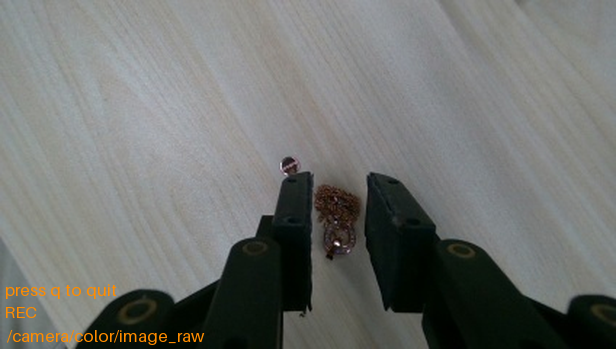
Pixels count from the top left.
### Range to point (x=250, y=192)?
~0.121 m.

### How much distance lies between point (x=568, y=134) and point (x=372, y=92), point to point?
~0.075 m.

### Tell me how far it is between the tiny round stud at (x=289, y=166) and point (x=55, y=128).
~0.093 m.

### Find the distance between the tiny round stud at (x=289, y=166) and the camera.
~0.120 m.

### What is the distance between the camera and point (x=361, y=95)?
~0.119 m.

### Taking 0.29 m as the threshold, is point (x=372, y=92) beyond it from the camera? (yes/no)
No.

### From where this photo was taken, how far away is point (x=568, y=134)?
~0.117 m.

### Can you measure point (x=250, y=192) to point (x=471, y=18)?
~0.106 m.

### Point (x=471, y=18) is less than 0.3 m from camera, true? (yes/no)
Yes.

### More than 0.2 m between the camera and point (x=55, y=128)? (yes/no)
No.

